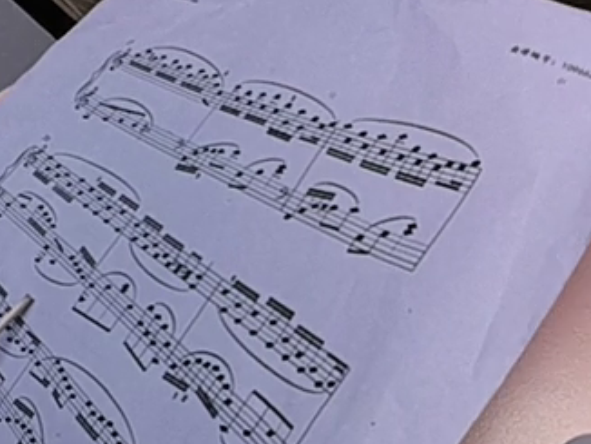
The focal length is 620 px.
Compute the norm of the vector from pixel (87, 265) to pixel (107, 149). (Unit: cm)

I get 3.8 cm.

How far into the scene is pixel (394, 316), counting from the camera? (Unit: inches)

I'd say 4.9 in.

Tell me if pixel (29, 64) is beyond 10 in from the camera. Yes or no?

yes

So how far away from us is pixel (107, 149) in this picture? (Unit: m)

That's 0.179 m.

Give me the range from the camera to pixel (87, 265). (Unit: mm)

I'd say 162 mm.

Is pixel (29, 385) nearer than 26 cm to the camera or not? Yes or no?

yes

